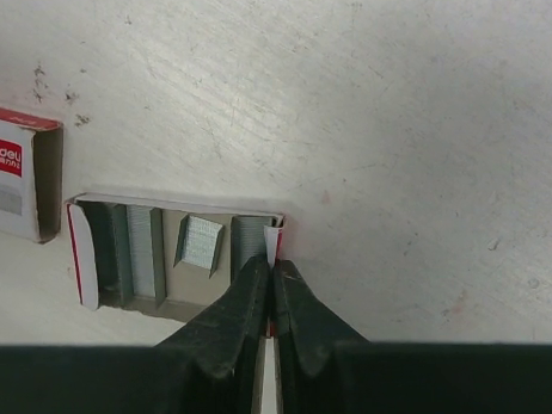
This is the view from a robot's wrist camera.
1. The spot at <78, 363> nearer to the lens than the spot at <10, 106>?
Yes.
2. Estimate the distance between the camera and the spot at <86, 162>.
15.1 cm.
3. Is the spot at <94, 331> nearer the camera than the spot at <118, 209> is?
No.
4. Estimate the real-world distance between the spot at <10, 106> and the spot at <69, 196>.
3.3 cm.
5. need distance the spot at <44, 70> to the spot at <94, 331>
9.5 cm.
6. Depth to the spot at <44, 70>, please.
14.3 cm.
7. What's the camera depth reading for the spot at <69, 196>?
15.7 cm.
